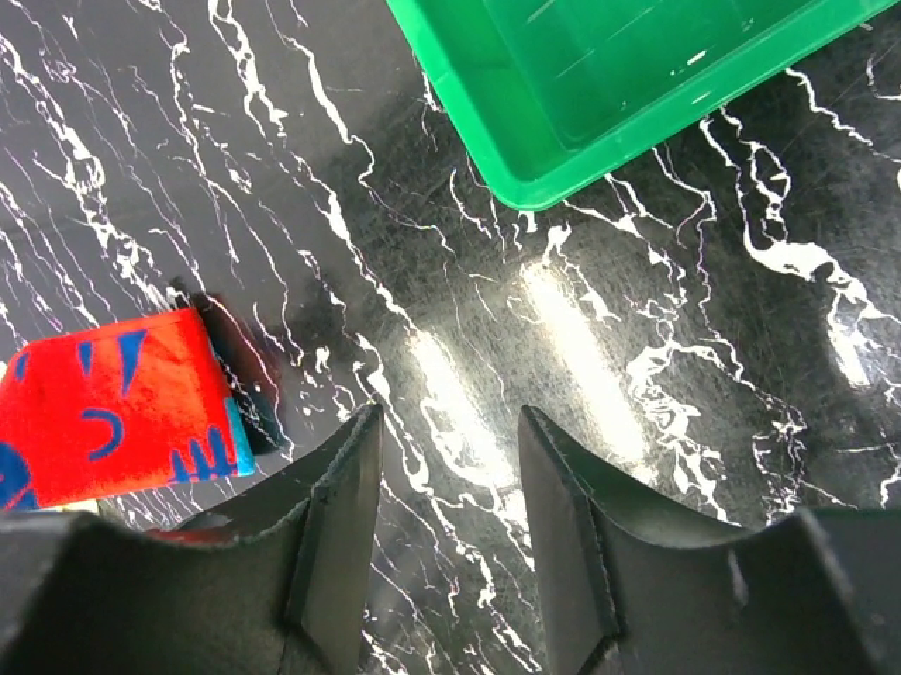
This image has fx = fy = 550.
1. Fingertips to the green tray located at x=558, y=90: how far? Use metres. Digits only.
0.169
